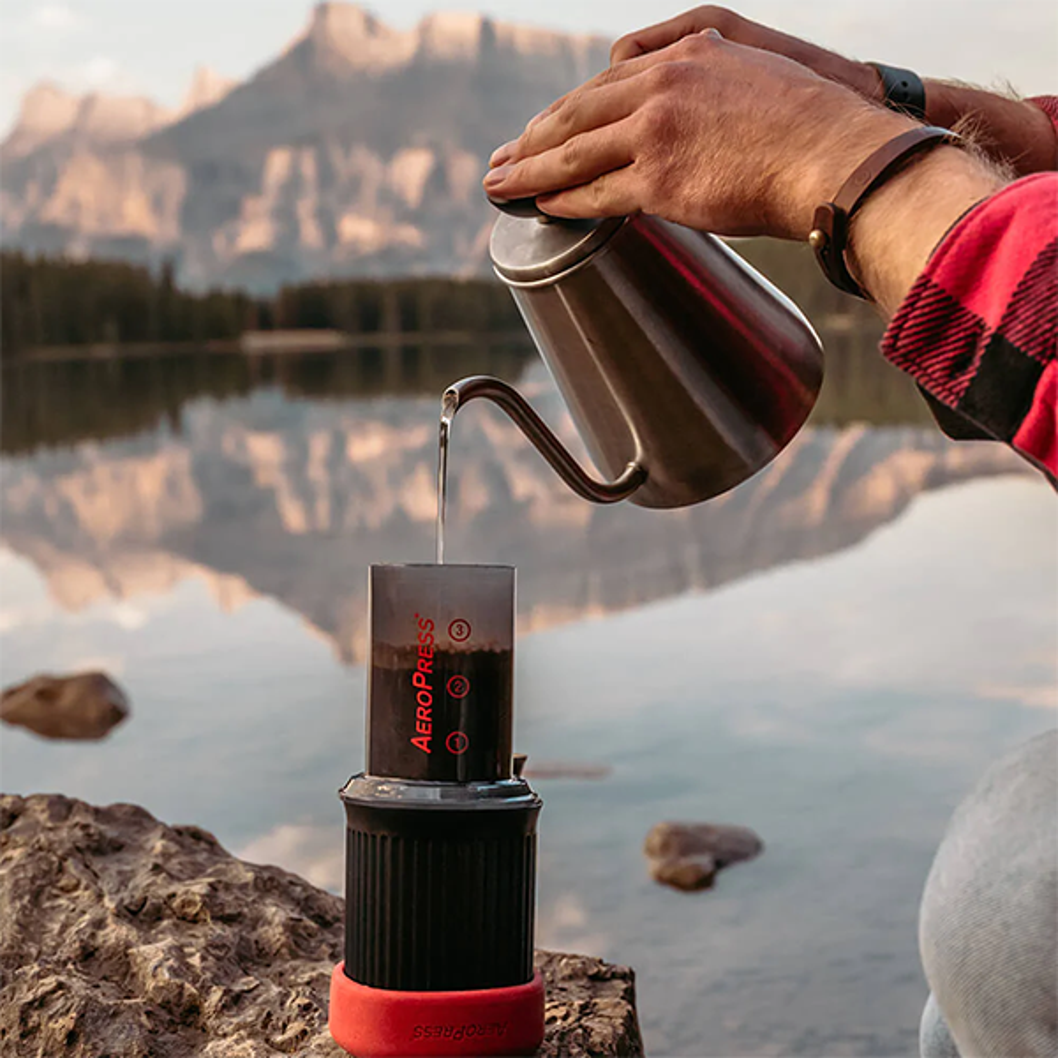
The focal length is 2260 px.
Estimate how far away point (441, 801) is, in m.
0.971
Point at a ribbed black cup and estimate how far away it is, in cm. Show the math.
Position in the image: (439, 893)
Opposite edges: (379, 988), (524, 787)
Apparent size = √((524 - 379)² + (988 - 787)²) = 248 px
Physical size ≈ 10.8 cm
Distance = focal length · physical size / apparent size = 2260 · 10.8 / 248 = 98.4 cm
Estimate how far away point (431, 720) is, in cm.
97.0
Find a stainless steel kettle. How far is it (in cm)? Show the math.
Position in the image: (653, 355)
Opposite edges: (494, 242), (783, 447)
Apparent size = √((783 - 494)² + (447 - 242)²) = 354 px
Physical size ≈ 17.0 cm
Distance = focal length · physical size / apparent size = 2260 · 17.0 / 354 = 108.5 cm
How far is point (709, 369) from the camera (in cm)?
108.0
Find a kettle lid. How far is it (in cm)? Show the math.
Position in the image: (545, 244)
Opposite edges: (491, 253), (625, 221)
Apparent size = √((625 - 491)² + (253 - 221)²) = 138 px
Physical size ≈ 6.4 cm
Distance = focal length · physical size / apparent size = 2260 · 6.4 / 138 = 104.8 cm
